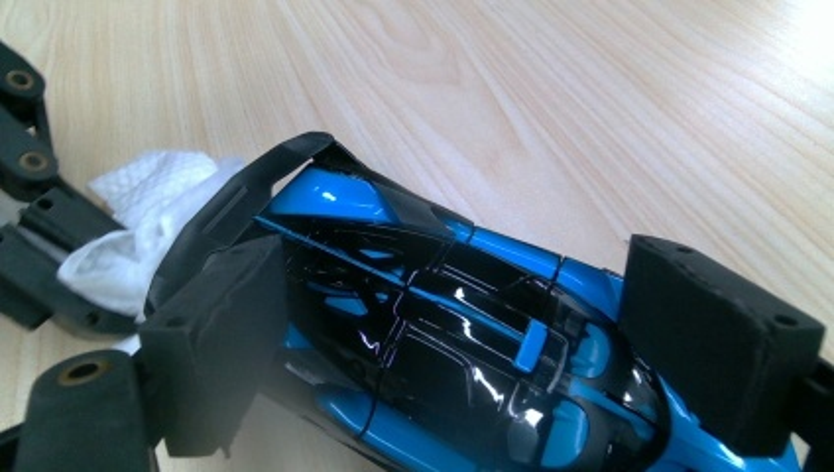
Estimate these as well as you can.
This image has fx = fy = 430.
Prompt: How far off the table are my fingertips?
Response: 0.9 in

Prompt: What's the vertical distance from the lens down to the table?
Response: 4.8 in

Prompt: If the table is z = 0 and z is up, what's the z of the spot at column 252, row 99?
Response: 0.0 in

